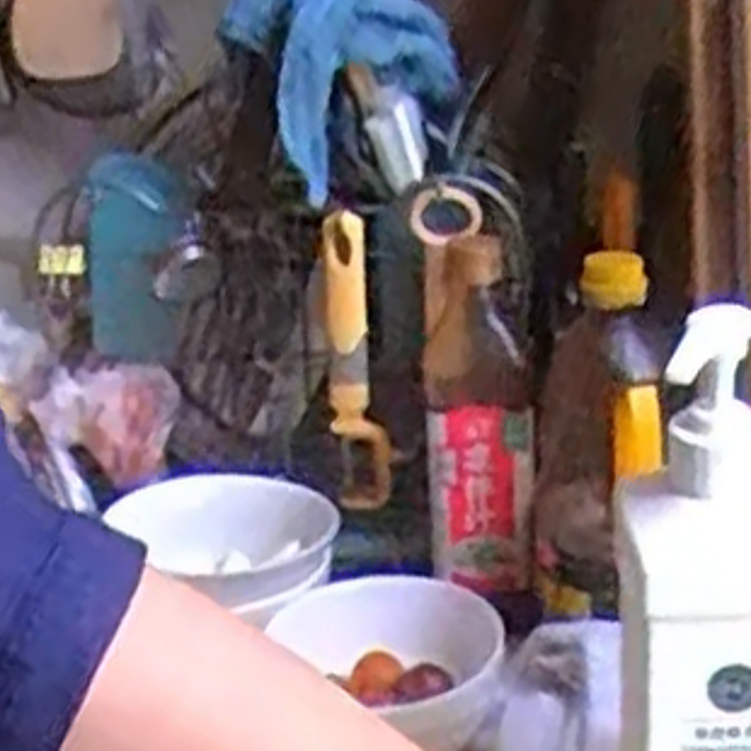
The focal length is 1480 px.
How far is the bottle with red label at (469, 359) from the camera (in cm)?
88.0
